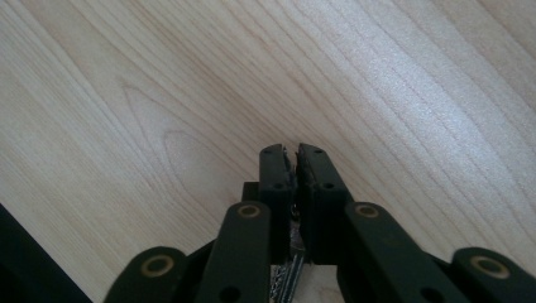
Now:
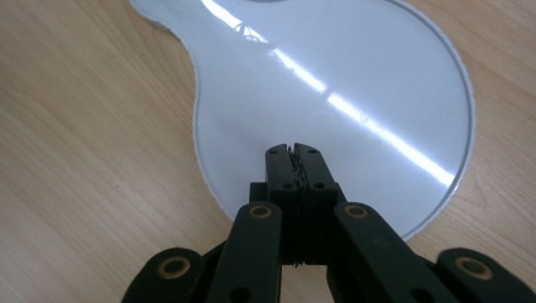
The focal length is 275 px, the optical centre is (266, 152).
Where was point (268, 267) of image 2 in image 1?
on the gripper
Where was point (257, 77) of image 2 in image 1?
out of view
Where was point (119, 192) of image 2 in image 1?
out of view
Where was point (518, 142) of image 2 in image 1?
out of view
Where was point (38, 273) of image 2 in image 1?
out of view
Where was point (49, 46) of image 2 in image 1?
out of view
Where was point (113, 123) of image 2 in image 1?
out of view
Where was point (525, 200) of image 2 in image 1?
out of view
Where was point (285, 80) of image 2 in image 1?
out of view
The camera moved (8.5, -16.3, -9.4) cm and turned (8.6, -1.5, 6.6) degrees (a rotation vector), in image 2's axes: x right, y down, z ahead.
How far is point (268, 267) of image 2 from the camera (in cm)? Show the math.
In image 1: it moves with the camera, so can't triangulate
Depth ≈ 5.4 cm
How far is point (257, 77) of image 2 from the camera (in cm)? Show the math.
In image 1: out of view, so can't triangulate
Depth ≈ 18.0 cm
